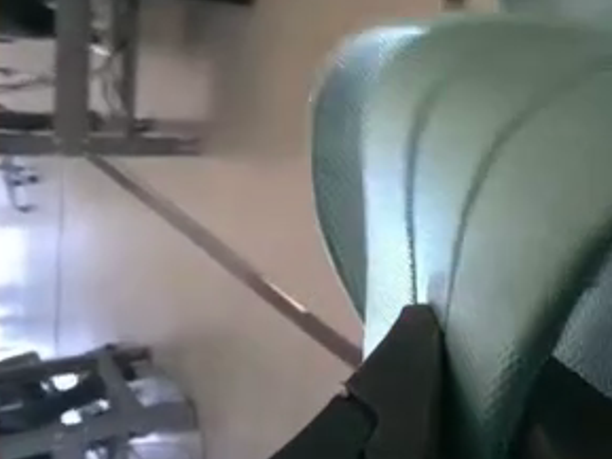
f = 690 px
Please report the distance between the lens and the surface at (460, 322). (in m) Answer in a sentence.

From the lens, the surface at (460, 322) is about 0.088 m away.

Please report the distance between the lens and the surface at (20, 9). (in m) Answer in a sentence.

From the lens, the surface at (20, 9) is about 2.625 m away.

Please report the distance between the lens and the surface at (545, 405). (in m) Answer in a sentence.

From the lens, the surface at (545, 405) is about 0.070 m away.

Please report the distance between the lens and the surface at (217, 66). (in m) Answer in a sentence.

From the lens, the surface at (217, 66) is about 2.671 m away.

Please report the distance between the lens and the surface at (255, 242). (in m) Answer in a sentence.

From the lens, the surface at (255, 242) is about 2.491 m away.

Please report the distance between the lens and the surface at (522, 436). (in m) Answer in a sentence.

From the lens, the surface at (522, 436) is about 0.068 m away.

